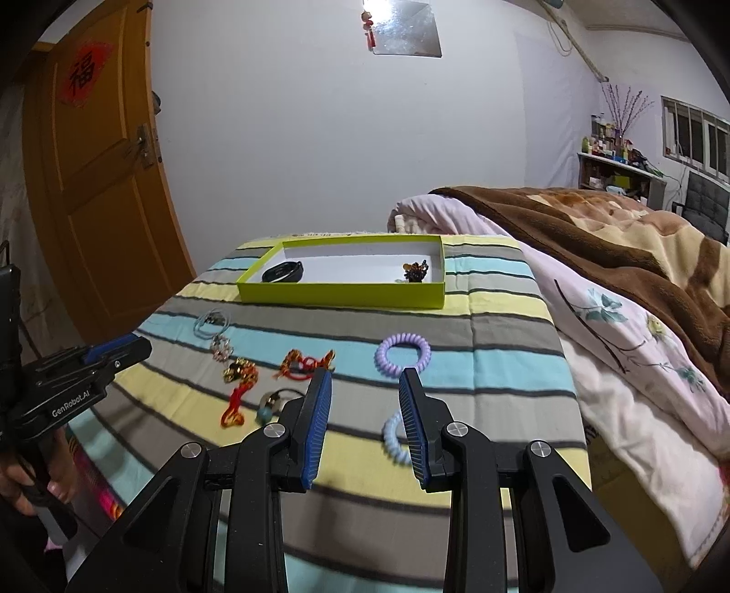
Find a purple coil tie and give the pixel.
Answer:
(403, 354)

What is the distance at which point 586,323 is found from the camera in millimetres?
338

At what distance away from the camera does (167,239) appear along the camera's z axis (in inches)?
36.22

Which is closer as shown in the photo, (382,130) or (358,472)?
(358,472)

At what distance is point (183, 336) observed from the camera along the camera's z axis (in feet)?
1.070

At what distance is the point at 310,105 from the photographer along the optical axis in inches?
41.87

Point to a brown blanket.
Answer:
(616, 256)

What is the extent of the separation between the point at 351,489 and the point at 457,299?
24.3cm

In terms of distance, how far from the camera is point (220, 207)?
4.002 ft

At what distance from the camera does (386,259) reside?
0.436m

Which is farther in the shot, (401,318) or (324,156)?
(324,156)

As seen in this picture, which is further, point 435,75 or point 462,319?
point 435,75

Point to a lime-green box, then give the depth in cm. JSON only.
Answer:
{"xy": [342, 294], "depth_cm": 33.1}

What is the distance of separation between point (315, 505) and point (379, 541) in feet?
0.162

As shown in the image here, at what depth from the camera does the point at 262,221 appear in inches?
51.85

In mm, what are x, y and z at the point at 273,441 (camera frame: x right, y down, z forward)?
(-26, 39, 72)

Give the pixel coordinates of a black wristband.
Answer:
[283, 273]

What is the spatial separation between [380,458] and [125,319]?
1.538m

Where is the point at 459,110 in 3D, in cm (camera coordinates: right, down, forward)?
(53.5, -108.9, 121.2)

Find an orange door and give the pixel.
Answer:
[105, 205]

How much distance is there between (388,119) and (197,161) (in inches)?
38.11

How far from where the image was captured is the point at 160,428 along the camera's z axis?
202mm

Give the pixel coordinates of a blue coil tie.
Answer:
(393, 440)
